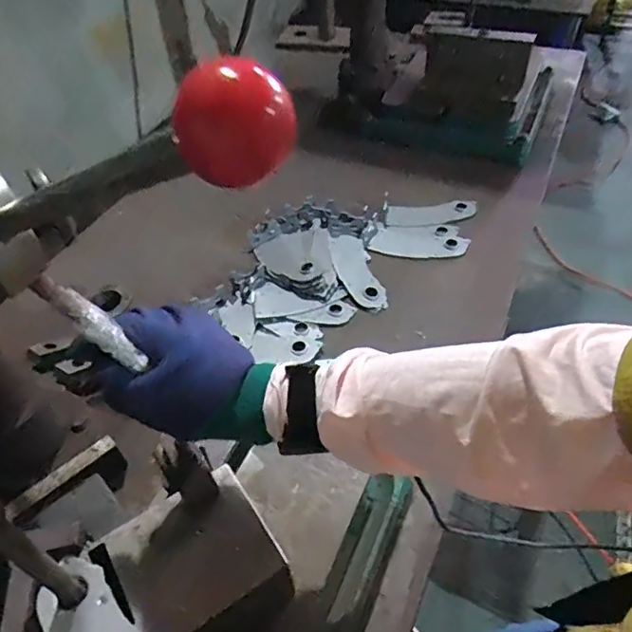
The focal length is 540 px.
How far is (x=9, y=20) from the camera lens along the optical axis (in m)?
1.183

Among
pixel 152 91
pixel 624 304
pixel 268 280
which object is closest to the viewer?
pixel 268 280

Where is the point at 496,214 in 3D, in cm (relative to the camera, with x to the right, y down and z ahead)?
(45.1, -25.2, 134.8)

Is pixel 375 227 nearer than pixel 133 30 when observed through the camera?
Yes

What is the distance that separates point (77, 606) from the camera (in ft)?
1.472

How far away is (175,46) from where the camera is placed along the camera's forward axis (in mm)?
1668

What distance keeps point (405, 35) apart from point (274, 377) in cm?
133.5

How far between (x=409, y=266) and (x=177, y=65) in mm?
1185

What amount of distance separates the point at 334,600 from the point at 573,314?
164.3 centimetres

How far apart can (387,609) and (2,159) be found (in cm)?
117.7

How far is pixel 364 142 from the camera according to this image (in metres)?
1.286

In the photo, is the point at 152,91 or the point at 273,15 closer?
the point at 152,91

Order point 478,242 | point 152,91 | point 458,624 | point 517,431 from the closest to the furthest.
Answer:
point 517,431 < point 458,624 < point 478,242 < point 152,91

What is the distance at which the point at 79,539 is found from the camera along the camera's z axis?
478mm

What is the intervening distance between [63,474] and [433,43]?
1097 millimetres

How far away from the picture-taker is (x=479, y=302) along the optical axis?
97.0 cm

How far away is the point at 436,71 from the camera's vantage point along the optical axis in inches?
46.82

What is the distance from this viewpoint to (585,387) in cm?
29.6

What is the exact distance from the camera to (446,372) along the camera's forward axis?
1.136 ft

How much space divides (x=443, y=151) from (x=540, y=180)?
246 millimetres

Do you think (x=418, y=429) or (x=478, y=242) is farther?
(x=478, y=242)

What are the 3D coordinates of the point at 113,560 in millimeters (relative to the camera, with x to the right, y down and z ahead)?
(-177, 213, 471)

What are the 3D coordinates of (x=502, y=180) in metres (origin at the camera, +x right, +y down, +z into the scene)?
(0.425, -0.308, 1.231)
